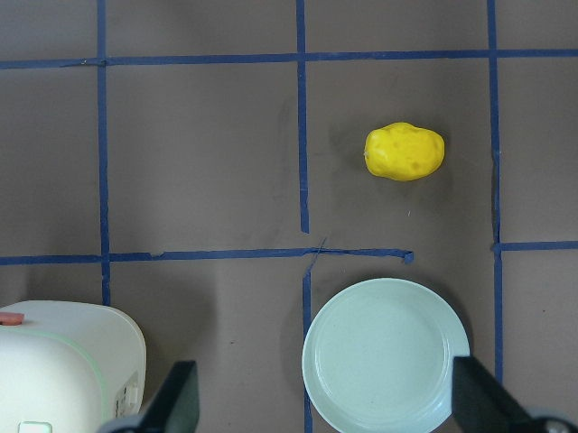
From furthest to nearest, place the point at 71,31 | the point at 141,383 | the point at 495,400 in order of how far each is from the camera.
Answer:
the point at 71,31
the point at 141,383
the point at 495,400

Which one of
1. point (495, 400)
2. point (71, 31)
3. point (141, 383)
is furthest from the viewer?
point (71, 31)

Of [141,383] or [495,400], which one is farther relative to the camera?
[141,383]

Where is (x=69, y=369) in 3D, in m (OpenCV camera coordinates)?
(-0.185, 0.129, 0.342)

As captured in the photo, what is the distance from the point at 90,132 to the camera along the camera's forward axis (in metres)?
0.506

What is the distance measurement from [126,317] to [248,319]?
142mm

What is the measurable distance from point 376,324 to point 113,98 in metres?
0.421

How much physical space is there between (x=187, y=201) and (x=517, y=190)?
407 mm

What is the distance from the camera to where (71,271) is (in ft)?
1.670

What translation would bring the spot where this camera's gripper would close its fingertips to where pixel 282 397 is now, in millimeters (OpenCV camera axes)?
(-26, 167, 356)

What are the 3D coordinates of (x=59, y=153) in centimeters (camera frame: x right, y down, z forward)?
(-28.6, -7.3, 50.6)

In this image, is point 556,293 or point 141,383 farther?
point 556,293

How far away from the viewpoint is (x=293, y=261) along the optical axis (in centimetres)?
51.3

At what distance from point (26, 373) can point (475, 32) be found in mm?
588

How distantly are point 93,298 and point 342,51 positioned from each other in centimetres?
42.9

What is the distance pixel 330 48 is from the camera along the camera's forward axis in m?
0.509

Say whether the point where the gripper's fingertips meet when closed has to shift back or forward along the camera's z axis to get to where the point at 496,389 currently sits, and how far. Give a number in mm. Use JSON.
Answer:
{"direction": "back", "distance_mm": 38}

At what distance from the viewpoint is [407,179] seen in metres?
0.477

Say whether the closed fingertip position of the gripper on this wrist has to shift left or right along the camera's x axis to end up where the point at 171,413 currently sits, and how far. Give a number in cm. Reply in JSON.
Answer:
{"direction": "left", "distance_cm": 4.4}

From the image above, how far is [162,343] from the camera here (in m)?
0.512

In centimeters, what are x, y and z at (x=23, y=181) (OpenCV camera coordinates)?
(-33.0, -3.9, 50.6)

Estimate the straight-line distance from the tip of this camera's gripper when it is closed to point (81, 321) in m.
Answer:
0.341

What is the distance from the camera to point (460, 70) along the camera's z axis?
0.511 metres

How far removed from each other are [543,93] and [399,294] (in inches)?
12.05

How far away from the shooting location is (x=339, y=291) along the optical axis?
0.514 meters

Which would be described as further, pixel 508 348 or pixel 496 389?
pixel 508 348

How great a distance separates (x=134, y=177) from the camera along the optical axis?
50.8cm
